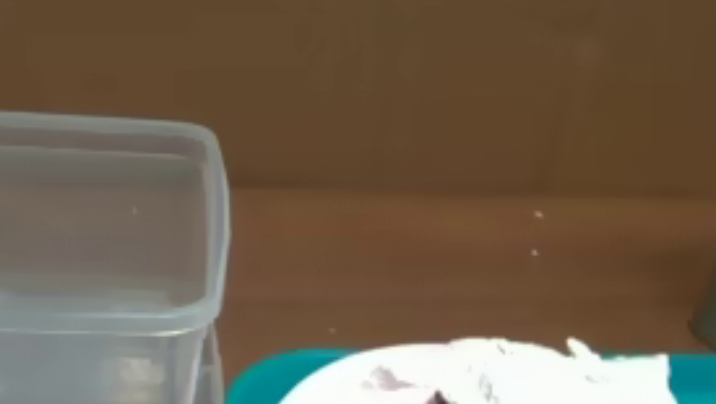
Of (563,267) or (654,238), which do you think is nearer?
(563,267)

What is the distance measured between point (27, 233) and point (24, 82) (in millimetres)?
179

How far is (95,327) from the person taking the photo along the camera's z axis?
25.1 cm

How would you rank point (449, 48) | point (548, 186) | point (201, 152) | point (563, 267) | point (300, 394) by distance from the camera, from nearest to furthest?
point (300, 394)
point (201, 152)
point (563, 267)
point (449, 48)
point (548, 186)

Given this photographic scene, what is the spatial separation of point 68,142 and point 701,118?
1.612 feet

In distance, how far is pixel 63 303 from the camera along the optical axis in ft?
1.403

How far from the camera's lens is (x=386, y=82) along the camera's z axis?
61.4cm

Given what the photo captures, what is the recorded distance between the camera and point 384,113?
624mm

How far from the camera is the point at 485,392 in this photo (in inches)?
13.40

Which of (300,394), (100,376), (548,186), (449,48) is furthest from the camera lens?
(548,186)

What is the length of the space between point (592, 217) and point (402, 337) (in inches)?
9.70

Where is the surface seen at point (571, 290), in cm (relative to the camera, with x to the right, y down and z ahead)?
(13.1, 5.6, 53.7)

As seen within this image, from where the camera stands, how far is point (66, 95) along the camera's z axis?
56.8 centimetres

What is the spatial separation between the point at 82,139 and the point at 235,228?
168mm

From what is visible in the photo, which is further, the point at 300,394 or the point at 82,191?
the point at 82,191

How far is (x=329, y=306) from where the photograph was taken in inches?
18.92

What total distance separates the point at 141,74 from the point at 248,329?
219 mm

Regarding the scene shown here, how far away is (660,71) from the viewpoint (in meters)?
0.658

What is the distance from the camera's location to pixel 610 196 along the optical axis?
68.9 centimetres

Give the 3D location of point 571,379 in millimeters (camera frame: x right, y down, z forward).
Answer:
(90, 75, 362)

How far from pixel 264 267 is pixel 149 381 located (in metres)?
0.243

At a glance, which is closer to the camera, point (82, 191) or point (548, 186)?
point (82, 191)

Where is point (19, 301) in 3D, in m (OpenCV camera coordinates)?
(-0.179, 0.052, 0.429)
